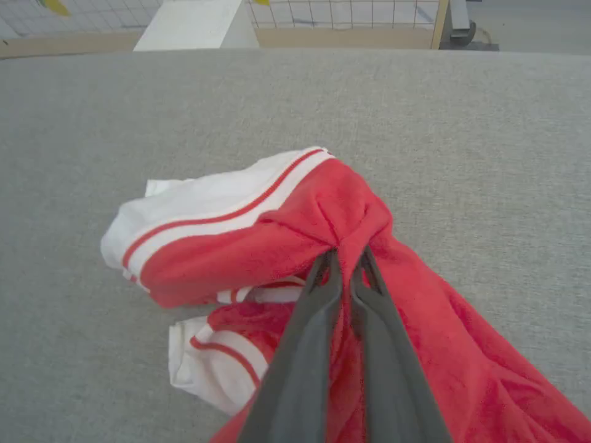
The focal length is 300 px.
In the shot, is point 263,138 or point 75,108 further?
point 75,108

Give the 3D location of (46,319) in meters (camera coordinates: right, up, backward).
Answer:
(-0.162, -0.064, -0.214)

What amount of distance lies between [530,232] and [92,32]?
1.212 metres

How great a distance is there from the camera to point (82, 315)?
0.209 m

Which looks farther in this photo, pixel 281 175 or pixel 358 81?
pixel 358 81

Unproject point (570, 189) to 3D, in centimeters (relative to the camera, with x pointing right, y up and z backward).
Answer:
(17.8, 2.1, -17.4)

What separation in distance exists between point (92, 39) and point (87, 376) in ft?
3.670

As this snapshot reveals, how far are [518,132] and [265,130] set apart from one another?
0.190 meters

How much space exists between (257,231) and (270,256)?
13 mm

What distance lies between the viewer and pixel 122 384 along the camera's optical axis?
185 mm

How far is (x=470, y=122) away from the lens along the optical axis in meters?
0.213

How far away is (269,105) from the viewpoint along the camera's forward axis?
0.259 m

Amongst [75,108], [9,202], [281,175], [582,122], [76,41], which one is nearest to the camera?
[281,175]

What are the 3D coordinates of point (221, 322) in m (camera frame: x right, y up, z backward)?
(-0.037, -0.052, -0.161)

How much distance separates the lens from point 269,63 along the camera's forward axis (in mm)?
292

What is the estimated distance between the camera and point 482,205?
0.594ft

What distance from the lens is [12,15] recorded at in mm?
941

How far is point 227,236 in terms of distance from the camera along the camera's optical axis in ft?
0.420

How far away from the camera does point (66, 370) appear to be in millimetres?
197

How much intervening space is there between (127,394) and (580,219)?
0.949ft

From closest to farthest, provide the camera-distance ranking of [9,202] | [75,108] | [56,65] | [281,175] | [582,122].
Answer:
[281,175] < [582,122] < [9,202] < [75,108] < [56,65]

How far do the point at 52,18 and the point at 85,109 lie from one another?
0.931 meters

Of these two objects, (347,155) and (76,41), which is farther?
(76,41)
